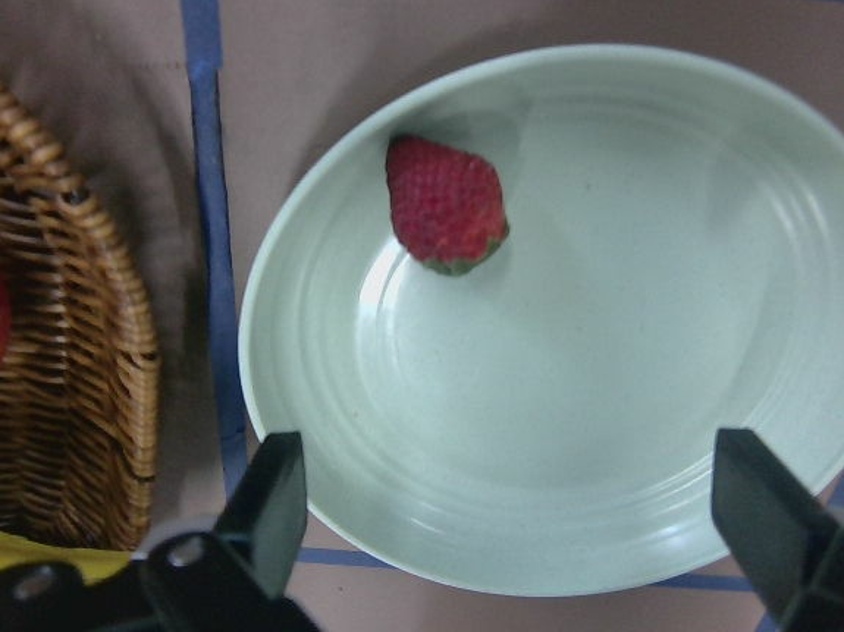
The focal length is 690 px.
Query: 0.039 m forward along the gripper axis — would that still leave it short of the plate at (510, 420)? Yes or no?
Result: yes
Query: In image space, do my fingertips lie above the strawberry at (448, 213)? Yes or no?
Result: no
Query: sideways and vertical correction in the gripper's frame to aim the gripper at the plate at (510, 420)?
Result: right: 0.005 m, down: 0.027 m
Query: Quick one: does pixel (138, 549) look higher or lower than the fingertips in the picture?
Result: lower
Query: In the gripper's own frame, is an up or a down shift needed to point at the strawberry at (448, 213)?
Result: up
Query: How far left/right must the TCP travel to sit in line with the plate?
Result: right: 0.005 m
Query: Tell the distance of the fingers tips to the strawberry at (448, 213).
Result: 0.059 m
